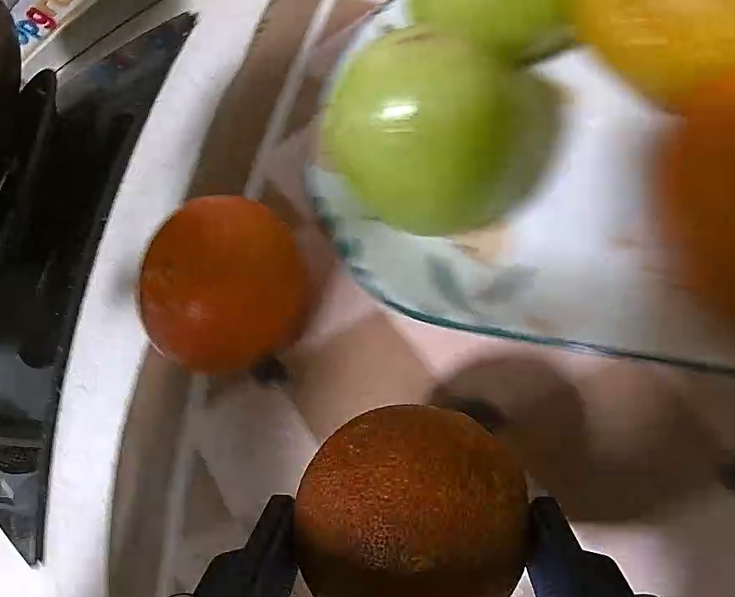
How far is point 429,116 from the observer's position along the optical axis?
110 millimetres

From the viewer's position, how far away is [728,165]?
7.9 centimetres

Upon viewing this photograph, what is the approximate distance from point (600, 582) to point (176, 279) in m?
0.144

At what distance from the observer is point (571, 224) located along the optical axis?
0.138 metres

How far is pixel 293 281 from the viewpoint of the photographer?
16.9 cm

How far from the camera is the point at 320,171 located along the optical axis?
0.166 metres

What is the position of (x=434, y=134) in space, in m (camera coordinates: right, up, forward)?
(0.014, 0.037, 0.111)

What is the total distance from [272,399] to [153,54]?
297 millimetres

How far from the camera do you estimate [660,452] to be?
11.5cm

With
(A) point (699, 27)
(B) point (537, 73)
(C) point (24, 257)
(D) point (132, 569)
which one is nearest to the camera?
(A) point (699, 27)

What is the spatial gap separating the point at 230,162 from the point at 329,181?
0.316 ft

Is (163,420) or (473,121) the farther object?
(163,420)

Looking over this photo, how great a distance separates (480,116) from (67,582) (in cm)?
31.6

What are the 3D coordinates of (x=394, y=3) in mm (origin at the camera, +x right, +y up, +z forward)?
(8, 116, 177)

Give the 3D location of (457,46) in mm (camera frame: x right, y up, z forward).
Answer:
(20, 61, 111)

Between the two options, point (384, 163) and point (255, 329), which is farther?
point (255, 329)

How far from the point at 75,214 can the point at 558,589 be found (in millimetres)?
347

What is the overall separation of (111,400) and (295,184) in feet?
0.476

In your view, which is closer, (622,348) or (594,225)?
(622,348)

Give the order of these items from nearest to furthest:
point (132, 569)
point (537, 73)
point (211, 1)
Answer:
point (537, 73) → point (132, 569) → point (211, 1)

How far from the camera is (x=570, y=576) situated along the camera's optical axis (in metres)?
0.074

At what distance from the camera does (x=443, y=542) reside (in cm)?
8.3

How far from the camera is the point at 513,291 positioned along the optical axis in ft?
0.434
